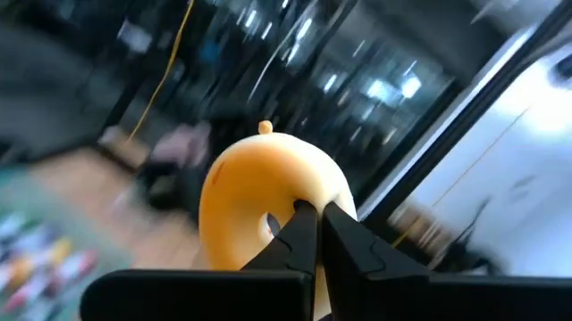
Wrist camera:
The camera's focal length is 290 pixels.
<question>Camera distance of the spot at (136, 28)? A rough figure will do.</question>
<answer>Estimated at 231cm.</answer>
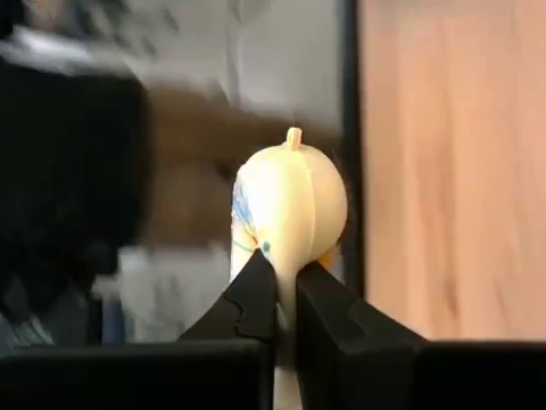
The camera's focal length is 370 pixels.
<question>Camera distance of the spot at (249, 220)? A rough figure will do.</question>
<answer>Estimated at 10cm.</answer>
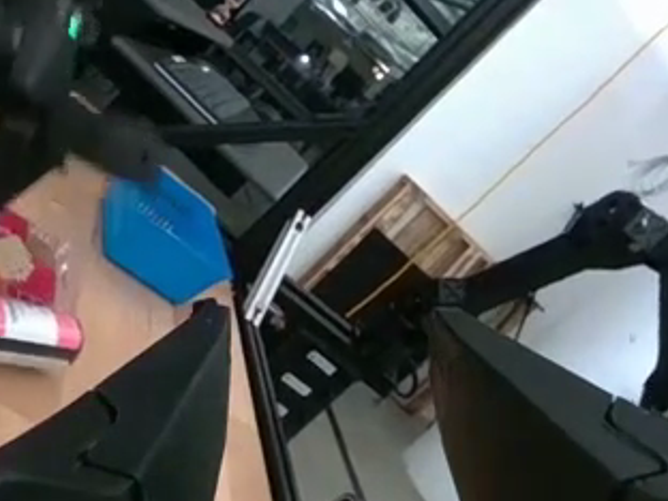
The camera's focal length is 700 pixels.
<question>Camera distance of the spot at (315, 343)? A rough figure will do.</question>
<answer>Estimated at 92cm.</answer>
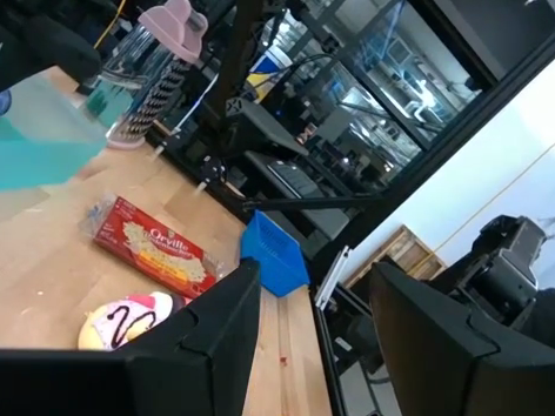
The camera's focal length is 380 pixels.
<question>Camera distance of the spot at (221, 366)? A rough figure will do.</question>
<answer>Estimated at 6cm.</answer>
